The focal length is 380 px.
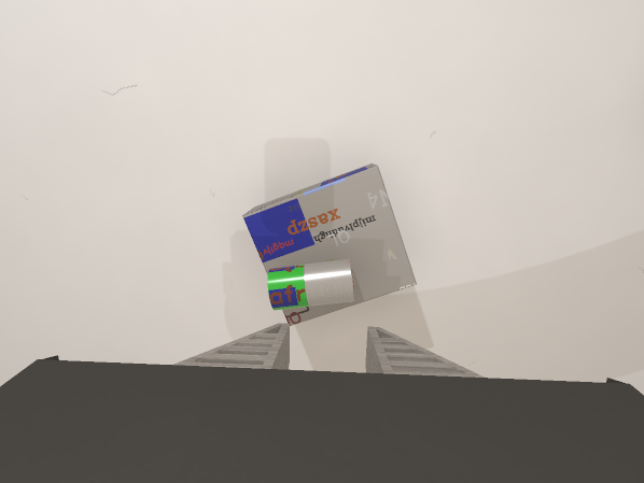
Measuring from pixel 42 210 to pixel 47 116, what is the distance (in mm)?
68

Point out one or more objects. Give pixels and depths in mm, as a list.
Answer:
- battery (311, 284): 219 mm
- box (334, 235): 238 mm

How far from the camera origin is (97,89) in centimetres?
25.9

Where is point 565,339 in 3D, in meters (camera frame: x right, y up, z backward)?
(0.189, -0.076, -0.292)

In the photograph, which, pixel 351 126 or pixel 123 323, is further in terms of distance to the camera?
pixel 123 323

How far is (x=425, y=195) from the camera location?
10.59 inches

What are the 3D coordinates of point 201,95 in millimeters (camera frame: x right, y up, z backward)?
(-81, 99, -257)

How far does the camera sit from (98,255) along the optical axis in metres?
0.286

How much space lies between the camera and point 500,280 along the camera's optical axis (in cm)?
28.2

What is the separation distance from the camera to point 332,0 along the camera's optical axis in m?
0.242

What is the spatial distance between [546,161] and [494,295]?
0.333 ft

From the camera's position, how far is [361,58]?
9.82 inches

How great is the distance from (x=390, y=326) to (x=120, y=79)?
0.262m

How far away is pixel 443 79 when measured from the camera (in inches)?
9.88

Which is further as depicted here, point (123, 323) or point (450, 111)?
point (123, 323)

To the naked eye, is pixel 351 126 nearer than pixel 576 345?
Yes

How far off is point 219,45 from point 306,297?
0.572ft

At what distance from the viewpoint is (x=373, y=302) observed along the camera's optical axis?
289 millimetres
